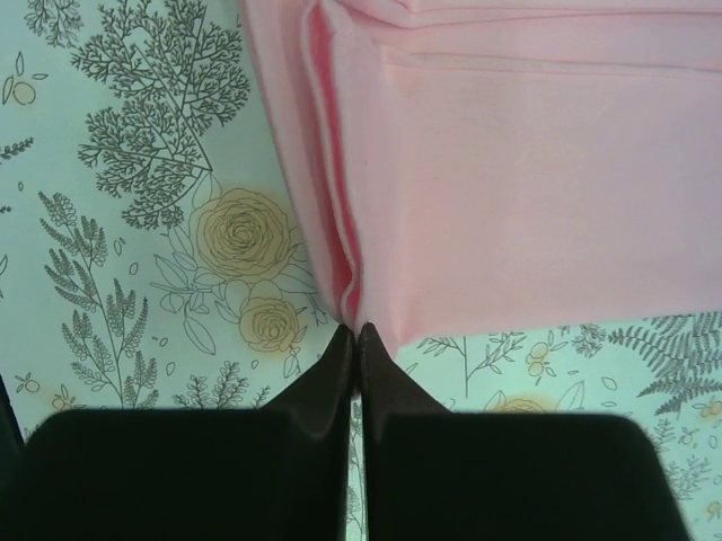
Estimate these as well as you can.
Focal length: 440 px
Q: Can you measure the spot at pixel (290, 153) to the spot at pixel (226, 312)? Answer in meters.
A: 0.074 meters
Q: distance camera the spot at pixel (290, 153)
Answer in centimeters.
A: 17.0 centimeters
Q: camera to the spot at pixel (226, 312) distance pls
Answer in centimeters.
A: 19.2 centimeters
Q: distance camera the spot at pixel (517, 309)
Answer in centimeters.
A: 21.0 centimeters
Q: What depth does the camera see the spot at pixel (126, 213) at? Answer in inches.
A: 6.8 inches
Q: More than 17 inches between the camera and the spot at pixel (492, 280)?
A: No
